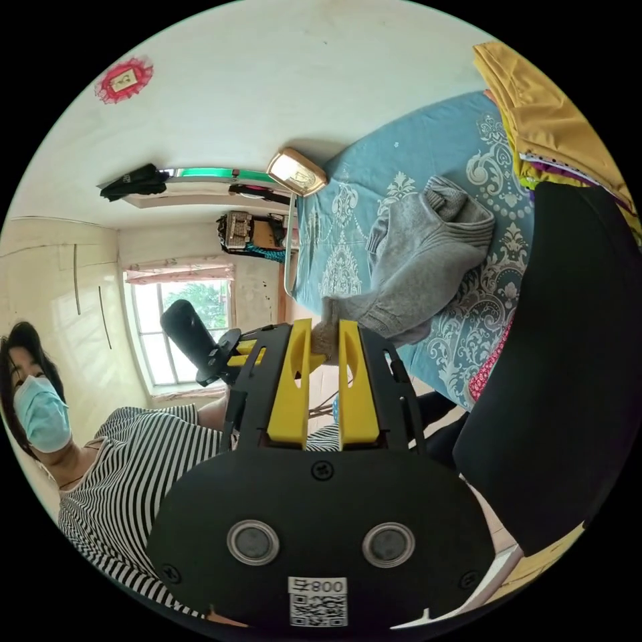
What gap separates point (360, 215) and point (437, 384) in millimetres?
885

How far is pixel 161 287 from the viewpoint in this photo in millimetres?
3237

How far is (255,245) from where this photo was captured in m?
2.948

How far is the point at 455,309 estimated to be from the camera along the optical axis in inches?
20.60

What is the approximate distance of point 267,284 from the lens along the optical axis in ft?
13.539

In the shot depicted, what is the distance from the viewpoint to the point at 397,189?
64.6 centimetres

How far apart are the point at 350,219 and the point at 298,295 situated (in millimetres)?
920

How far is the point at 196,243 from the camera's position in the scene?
3161mm

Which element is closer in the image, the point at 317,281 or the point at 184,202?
the point at 317,281

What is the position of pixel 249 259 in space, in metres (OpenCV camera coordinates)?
(-1.611, -1.463, 3.755)

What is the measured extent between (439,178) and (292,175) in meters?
1.181

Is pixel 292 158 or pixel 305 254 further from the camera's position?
pixel 305 254

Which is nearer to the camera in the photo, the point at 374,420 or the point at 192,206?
the point at 374,420

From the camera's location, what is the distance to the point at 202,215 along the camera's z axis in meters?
2.586

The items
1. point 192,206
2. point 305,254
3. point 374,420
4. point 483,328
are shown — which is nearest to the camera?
point 374,420

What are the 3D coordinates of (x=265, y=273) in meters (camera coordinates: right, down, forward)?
(-1.292, -1.200, 4.023)

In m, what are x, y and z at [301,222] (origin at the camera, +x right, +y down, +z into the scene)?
(-0.203, -0.970, 1.590)

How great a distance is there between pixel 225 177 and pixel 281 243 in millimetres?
1859

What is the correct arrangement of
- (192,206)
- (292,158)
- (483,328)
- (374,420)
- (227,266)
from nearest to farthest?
1. (374,420)
2. (483,328)
3. (292,158)
4. (192,206)
5. (227,266)

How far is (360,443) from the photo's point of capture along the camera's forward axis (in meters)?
0.059

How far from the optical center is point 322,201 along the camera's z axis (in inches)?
49.08

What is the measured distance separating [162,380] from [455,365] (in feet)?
20.077

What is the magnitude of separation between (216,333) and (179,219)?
2700mm
